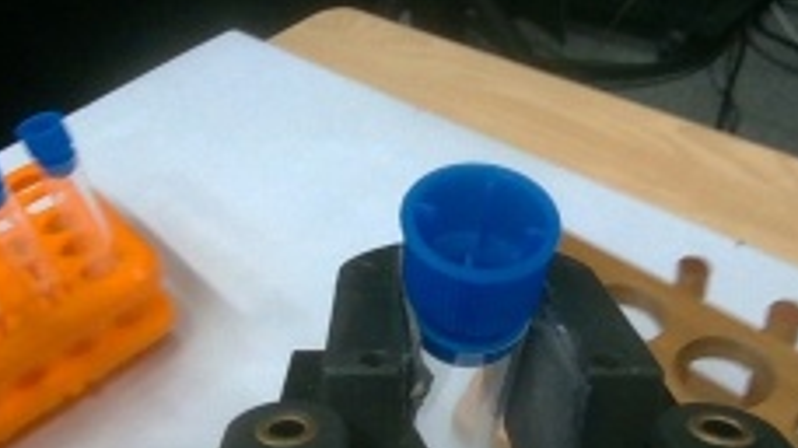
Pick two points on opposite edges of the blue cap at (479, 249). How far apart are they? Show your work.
True span ≈ 1.9 cm
Edge pixels: (479, 166), (479, 355)
Apparent span = 355 - 166 = 189 px
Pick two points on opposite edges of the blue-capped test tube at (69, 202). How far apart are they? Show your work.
True span ≈ 6.7 cm
Edge pixels: (31, 115), (101, 272)
Apparent span = √((101 - 31)² + (272 - 115)²) = 172 px
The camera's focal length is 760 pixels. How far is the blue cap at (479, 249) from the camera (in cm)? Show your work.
Distance = focal length · true span / apparent span = 760 · 1.9 / 189 = 7.6 cm
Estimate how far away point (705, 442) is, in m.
0.067
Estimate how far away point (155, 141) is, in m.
0.471
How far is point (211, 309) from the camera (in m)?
0.353
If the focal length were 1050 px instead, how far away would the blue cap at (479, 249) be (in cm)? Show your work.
Distance = focal length · true span / apparent span = 1050 · 1.9 / 189 = 10.6 cm
